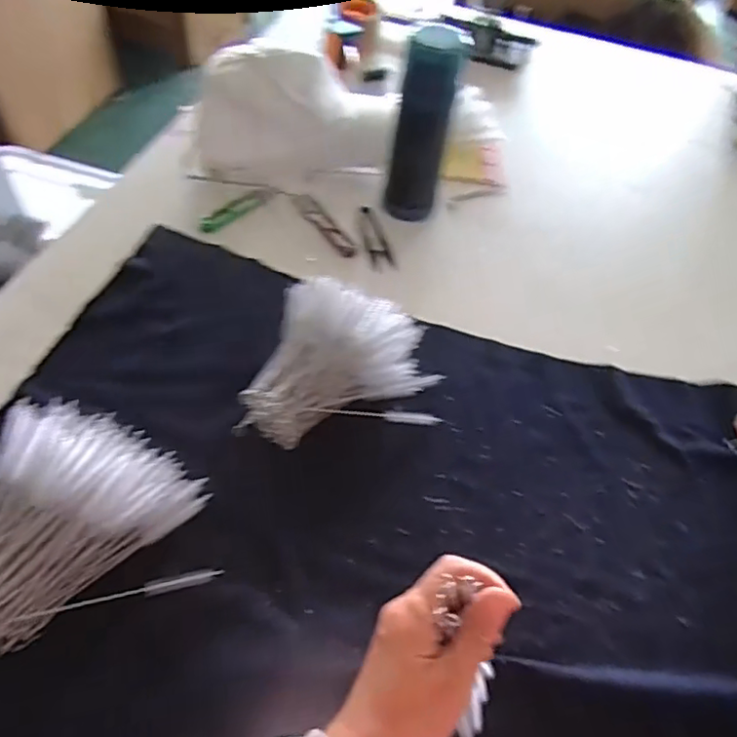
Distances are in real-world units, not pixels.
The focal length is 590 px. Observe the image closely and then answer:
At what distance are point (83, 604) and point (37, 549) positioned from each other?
0.168 ft

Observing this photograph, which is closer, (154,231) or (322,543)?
(322,543)

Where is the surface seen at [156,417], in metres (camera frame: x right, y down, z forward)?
(-0.182, 0.042, 0.509)

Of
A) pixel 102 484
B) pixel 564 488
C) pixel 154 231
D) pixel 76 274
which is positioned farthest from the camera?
pixel 154 231

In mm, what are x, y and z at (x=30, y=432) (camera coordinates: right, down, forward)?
(-243, 46, 425)

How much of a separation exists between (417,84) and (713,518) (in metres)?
0.48

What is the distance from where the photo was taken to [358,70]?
0.86m

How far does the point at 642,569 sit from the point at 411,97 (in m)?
0.49

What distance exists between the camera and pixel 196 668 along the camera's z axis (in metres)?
0.41

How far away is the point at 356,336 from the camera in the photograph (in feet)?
1.63

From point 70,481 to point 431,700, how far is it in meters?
0.26

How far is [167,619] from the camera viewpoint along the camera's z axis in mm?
415

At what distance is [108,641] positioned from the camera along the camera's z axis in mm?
402

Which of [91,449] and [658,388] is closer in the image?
[91,449]

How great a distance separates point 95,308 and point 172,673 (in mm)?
331

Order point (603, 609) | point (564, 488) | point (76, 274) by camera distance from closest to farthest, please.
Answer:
point (603, 609) < point (564, 488) < point (76, 274)

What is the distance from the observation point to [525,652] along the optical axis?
0.43 metres

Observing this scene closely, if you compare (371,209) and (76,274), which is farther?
(371,209)

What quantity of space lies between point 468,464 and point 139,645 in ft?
0.94

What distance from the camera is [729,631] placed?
0.44 m

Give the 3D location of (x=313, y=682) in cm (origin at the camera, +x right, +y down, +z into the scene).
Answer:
(-3.8, 21.4, 40.4)

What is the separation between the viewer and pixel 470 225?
2.395 feet

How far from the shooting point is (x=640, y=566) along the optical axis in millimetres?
480
